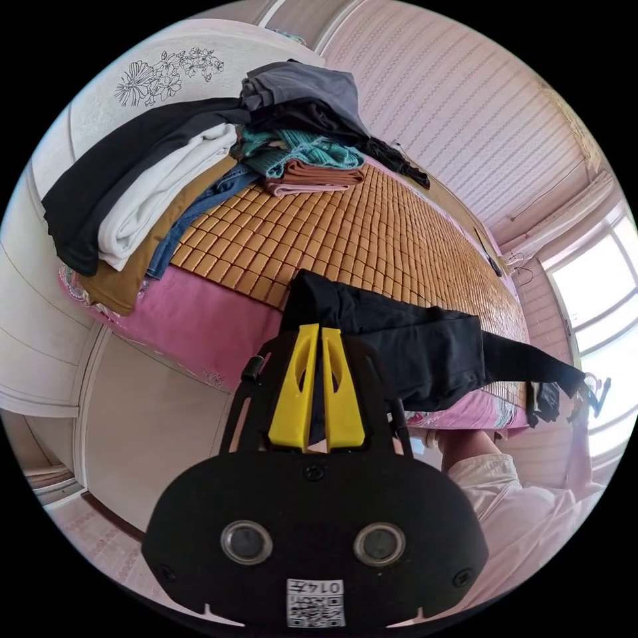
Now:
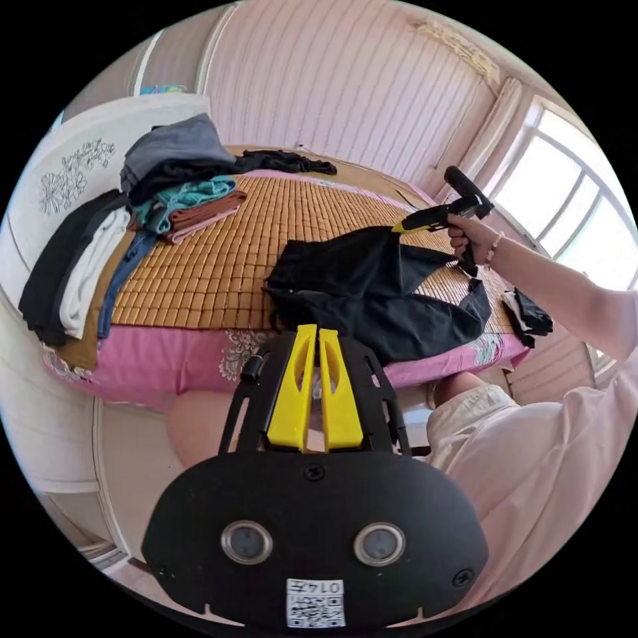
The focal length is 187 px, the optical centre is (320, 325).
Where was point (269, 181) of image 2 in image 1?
[373, 170]
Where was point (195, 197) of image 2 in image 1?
[323, 157]
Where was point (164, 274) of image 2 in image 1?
[257, 228]
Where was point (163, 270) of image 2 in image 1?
[256, 222]
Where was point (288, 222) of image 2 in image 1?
[394, 226]
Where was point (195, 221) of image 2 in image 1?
[304, 182]
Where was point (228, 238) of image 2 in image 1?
[337, 218]
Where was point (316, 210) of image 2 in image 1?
[416, 223]
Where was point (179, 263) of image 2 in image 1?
[278, 222]
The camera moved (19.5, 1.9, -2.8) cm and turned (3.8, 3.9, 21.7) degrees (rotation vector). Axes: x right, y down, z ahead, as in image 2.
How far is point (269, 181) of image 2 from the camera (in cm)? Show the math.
Match in image 1: (373, 170)
Lens distortion: too large to triangulate
Depth by eye: about 81.7 cm
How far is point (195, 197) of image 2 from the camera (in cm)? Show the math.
Match in image 1: (323, 157)
Lens distortion: too large to triangulate
Depth by eye: about 38.3 cm
